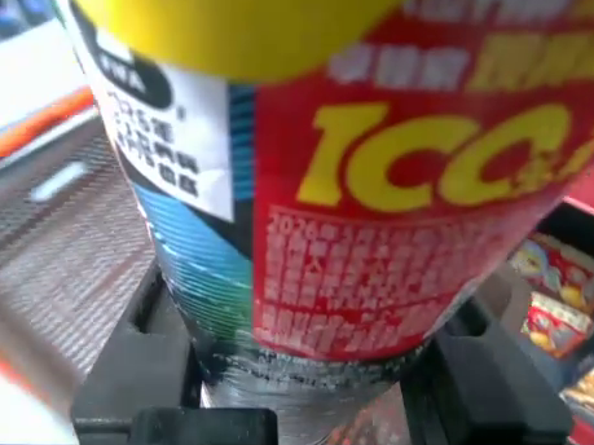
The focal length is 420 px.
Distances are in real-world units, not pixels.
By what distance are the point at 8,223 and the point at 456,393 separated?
55.5 centimetres

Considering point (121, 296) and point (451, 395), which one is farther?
point (121, 296)

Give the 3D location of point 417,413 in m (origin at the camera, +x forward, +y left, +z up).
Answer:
(0.090, -0.025, -0.040)

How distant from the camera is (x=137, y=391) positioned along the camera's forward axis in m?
0.072

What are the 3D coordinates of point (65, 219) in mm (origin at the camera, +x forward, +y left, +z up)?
(535, 303, 4)

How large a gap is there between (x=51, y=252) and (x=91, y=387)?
0.515m

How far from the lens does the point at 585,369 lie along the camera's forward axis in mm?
657

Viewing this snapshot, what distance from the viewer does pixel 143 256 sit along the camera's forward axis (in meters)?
0.511

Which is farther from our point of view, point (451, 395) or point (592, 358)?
point (592, 358)

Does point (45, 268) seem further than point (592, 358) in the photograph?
No

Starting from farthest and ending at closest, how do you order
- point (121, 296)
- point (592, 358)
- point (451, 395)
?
1. point (592, 358)
2. point (121, 296)
3. point (451, 395)

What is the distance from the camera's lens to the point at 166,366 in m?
0.077

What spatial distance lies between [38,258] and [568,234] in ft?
2.699

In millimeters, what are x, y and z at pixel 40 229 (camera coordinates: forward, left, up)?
(524, 331, -9)

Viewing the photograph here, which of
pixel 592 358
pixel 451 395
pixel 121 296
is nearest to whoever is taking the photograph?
pixel 451 395

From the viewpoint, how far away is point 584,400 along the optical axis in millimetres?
687

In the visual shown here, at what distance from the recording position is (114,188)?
1.846ft

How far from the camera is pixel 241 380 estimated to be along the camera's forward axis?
7.7 cm

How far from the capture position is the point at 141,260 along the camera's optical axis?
0.508m

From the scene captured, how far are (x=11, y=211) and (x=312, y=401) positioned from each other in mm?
532

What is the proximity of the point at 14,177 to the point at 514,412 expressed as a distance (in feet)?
1.844

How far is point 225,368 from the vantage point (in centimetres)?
7.6

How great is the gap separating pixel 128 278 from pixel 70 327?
8.3 centimetres
